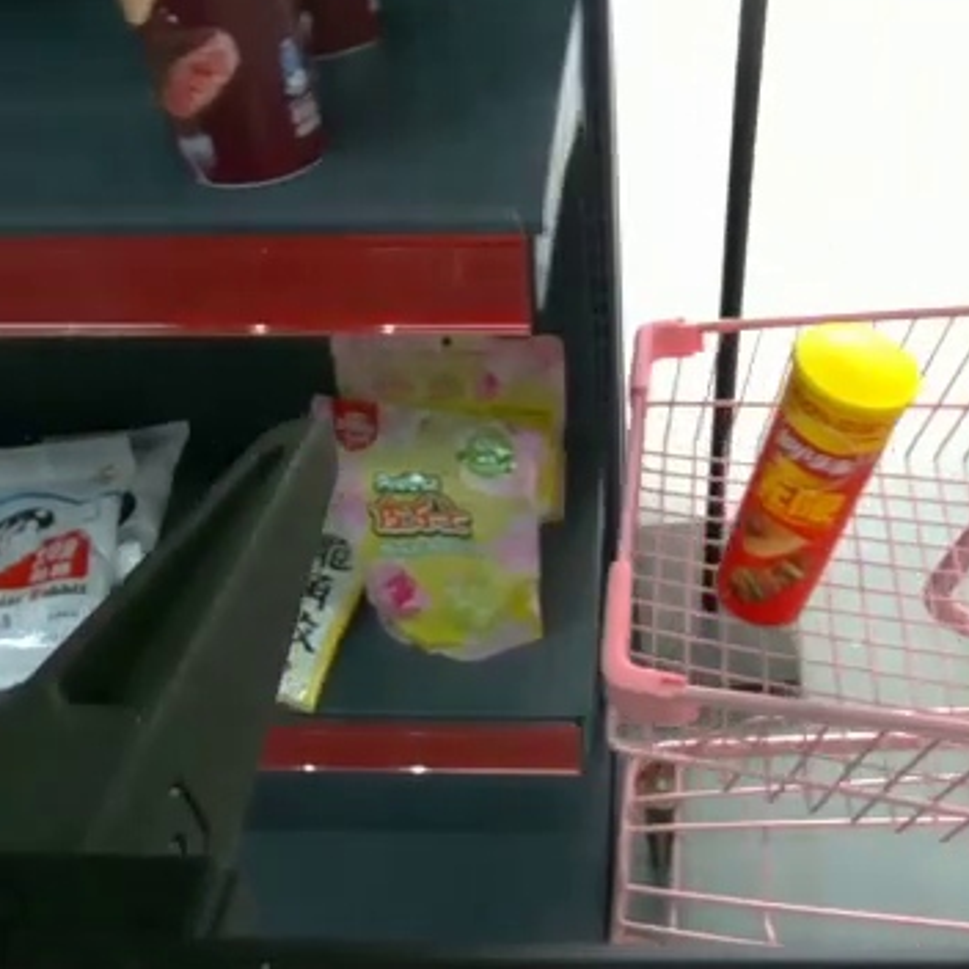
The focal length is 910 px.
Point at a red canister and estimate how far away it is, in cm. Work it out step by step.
Pixel: (810, 488)
Endpoints: (758, 457), (863, 491)
Size in pixels = √((863 − 758)² + (491 − 457)²) = 110 px
True size ≈ 6.2 cm
Distance = focal length × true size / size in pixels = 910 × 6.2 / 110 = 51.3 cm
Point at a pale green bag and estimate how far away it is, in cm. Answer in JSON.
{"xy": [450, 502], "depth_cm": 62.0}
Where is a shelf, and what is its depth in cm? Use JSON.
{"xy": [141, 276], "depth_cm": 37.5}
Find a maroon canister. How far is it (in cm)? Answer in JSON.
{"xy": [238, 89], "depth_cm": 35.7}
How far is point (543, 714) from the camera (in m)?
0.67
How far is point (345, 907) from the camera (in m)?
0.95
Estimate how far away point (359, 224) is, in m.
0.36
